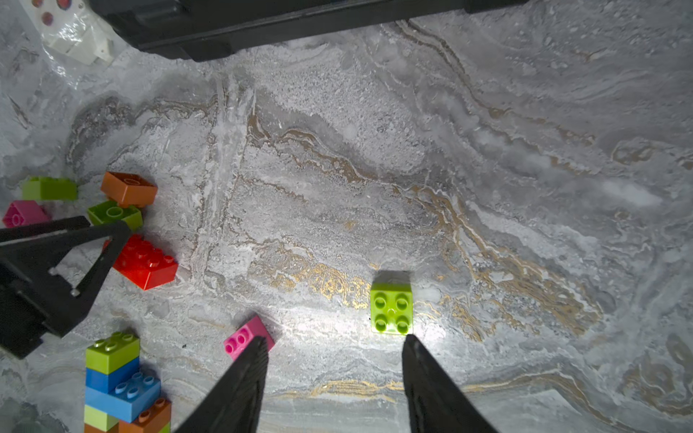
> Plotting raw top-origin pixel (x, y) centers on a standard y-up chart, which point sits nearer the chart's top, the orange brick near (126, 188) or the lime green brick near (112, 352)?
the lime green brick
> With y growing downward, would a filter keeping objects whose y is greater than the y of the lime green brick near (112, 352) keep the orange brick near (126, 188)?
no
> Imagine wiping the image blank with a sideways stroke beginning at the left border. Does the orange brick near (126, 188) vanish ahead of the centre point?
yes
